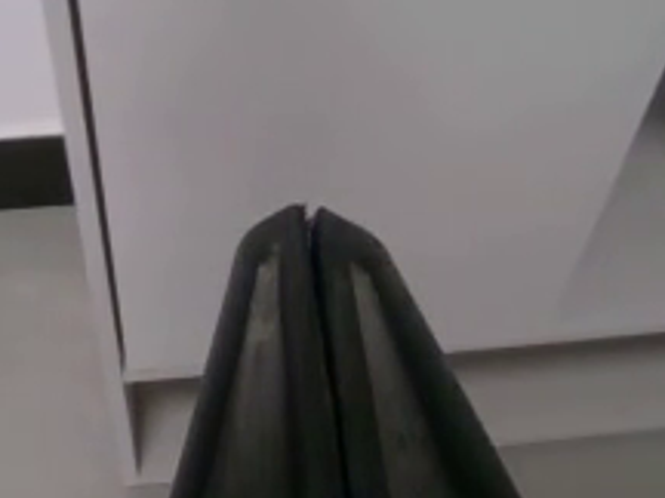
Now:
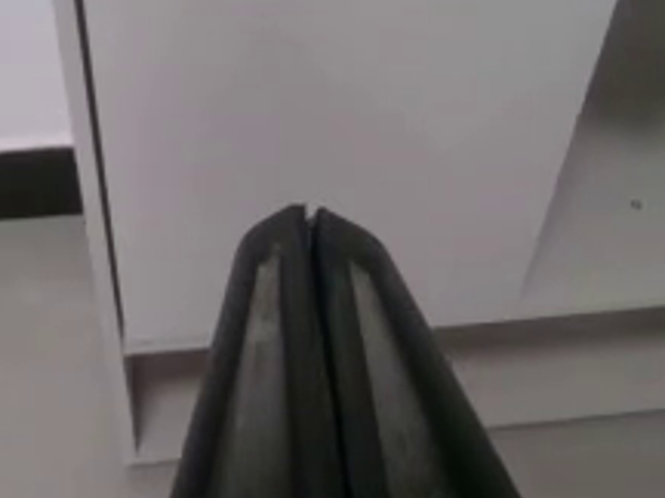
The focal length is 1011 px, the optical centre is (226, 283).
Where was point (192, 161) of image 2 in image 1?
[203, 190]
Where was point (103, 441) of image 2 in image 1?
[99, 450]
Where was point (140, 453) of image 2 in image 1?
[141, 475]
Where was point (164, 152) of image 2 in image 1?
[172, 180]
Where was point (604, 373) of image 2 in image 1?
[634, 386]
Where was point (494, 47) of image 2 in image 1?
[545, 68]
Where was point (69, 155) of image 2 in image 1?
[62, 151]
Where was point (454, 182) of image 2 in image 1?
[491, 209]
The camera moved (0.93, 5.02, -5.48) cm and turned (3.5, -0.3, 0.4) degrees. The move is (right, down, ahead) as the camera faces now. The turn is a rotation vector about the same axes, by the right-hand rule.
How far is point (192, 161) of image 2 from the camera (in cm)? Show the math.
Same point in image 1: (203, 190)
Lens distortion: small
With the camera's turn undone = (203, 190) rotated by (-3.5, 0.3, -0.4) degrees = (208, 252)
Parallax in y = 252 - 161 = 91 px
Pixels from centre = 252 - 283 = -31 px
Depth = (focal length × move down - pixels from centre × move ahead) / parallax = (1011 × 5.02 - (-31) × (-5.48)) / 91 = (5075.22 - 169.88) / 91 = 4905.34 / 91 = 53.9 cm
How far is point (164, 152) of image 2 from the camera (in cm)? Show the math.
Same point in image 1: (172, 180)
Lens distortion: small
With the camera's turn undone = (172, 180) rotated by (-3.5, 0.3, -0.4) degrees = (177, 242)
Parallax in y = 242 - 152 = 90 px
Pixels from centre = 242 - 283 = -41 px
Depth = (focal length × move down - pixels from centre × move ahead) / parallax = (1011 × 5.02 - (-41) × (-5.48)) / 90 = (5075.22 - 224.68) / 90 = 4850.54 / 90 = 53.9 cm
